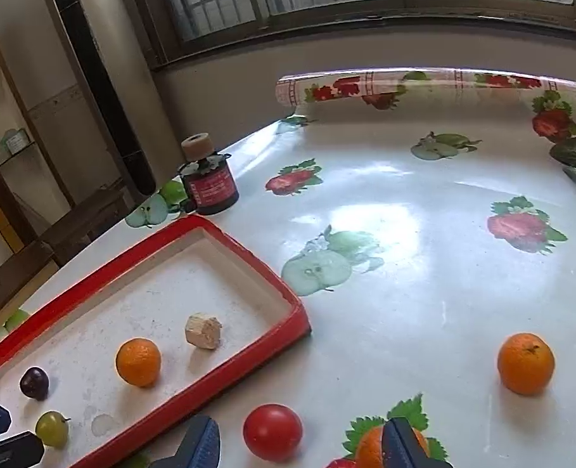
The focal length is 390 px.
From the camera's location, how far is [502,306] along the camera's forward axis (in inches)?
9.46

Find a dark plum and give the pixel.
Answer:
(35, 383)

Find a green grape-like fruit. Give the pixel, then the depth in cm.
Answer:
(52, 427), 22.1 cm

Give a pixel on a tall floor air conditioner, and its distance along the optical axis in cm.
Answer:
(97,65), 164.4 cm

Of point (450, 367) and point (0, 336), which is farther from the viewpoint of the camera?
point (0, 336)

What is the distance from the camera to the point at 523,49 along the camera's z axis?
3.127 ft

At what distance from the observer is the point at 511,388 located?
7.24 inches

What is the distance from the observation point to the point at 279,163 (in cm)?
53.6

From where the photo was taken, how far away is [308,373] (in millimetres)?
237

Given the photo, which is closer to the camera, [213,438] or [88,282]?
[213,438]

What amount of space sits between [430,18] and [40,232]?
6.849 ft

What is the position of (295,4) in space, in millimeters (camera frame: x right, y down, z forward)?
(26, -1076, 1586)

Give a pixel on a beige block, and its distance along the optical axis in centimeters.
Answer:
(203, 330), 26.4 centimeters

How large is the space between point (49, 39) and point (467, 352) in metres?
2.422

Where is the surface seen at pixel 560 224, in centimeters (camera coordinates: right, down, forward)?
(24.8, -2.4, 29.8)

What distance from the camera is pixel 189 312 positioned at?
314mm

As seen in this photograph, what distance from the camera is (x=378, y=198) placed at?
0.392 m

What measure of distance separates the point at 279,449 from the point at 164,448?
86mm

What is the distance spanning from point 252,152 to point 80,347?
0.375 metres

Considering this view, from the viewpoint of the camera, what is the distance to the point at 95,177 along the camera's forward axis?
208.5 cm

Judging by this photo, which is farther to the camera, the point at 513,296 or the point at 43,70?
the point at 43,70

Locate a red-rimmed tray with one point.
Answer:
[262, 325]
